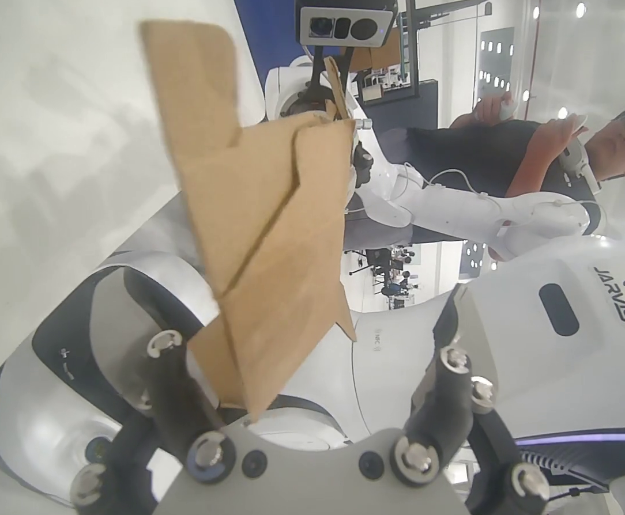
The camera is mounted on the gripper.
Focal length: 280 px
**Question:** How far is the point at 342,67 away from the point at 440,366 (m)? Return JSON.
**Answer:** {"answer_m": 0.268}

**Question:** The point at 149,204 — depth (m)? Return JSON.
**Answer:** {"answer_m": 0.329}

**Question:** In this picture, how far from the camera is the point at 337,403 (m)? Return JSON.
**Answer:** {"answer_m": 0.398}

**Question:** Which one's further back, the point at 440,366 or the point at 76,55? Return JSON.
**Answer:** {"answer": "point at 76,55"}

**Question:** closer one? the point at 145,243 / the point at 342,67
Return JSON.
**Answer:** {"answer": "point at 342,67"}

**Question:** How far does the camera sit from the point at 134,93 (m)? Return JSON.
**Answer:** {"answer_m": 0.319}

